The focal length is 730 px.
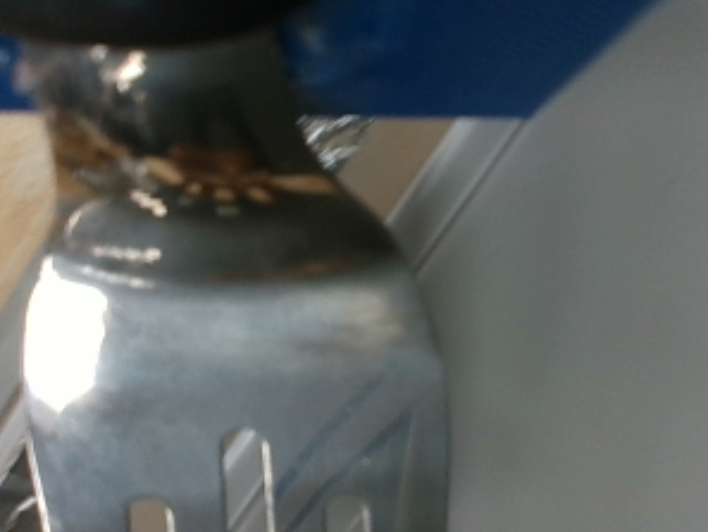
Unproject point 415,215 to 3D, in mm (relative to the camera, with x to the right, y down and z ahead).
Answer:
(11, -9, 124)

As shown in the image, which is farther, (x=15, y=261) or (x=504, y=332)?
(x=15, y=261)

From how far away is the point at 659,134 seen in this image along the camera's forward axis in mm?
127

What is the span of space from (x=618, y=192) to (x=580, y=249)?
1.2 centimetres

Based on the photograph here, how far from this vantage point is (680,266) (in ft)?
0.440

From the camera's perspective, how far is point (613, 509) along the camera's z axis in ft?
0.481

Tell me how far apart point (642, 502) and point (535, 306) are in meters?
0.050

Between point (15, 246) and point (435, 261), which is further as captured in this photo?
point (15, 246)

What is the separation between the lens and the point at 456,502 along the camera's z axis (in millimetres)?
140

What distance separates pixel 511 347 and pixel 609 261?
2.3cm

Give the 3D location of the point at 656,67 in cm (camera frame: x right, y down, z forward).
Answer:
(5.1, -3.4, 12.4)

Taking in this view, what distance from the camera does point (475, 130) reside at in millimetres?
122

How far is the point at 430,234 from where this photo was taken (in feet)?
0.409

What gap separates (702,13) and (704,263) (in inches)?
1.74

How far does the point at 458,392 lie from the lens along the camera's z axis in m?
0.134

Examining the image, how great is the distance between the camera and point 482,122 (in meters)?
0.122

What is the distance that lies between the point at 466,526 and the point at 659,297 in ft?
0.187

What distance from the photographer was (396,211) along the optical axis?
12.3 centimetres

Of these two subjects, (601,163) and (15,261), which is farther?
(15,261)

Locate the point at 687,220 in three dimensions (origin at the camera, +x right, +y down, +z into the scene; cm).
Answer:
(6.0, -0.8, 13.2)

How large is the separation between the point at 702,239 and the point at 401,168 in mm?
58
